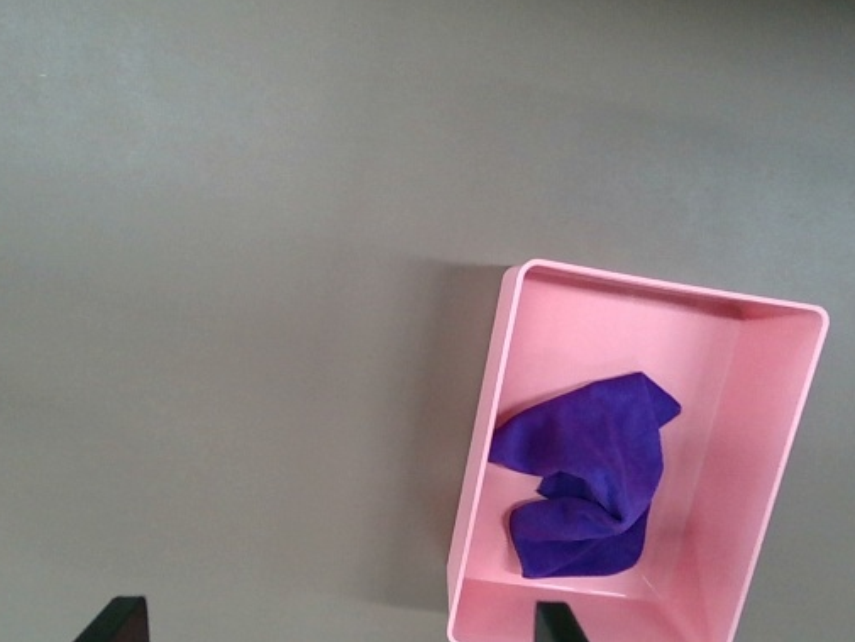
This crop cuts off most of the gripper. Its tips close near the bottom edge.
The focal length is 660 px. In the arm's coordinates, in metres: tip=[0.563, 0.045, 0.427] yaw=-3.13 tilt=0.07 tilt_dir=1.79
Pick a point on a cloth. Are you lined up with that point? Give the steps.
Cloth: at (593, 442)
Spot straight below the gripper: (367, 353)
Offset right in the picture ≈ 0.194 m
Offset up in the picture ≈ -0.075 m
Picture right, in the arm's axes = (cos(yaw), sin(yaw)) = (cos(-3.13), sin(-3.13)) = (-1.000, -0.012)
Picture up, in the arm's axes = (-sin(yaw), cos(yaw)) = (0.012, -1.000)
Move = offset right · picture right + offset up · picture up = 0.194 · (-1.000, -0.012) + (-0.075) · (0.012, -1.000) = (-0.195, 0.073) m
New position = tip + move = (0.563, 0.045) + (-0.195, 0.073) = (0.368, 0.118) m
Length of the move = √((-0.195)² + 0.073²) = 0.208 m
Lined up (within 0.02 m)? 0.208 ≥ 0.02, so no
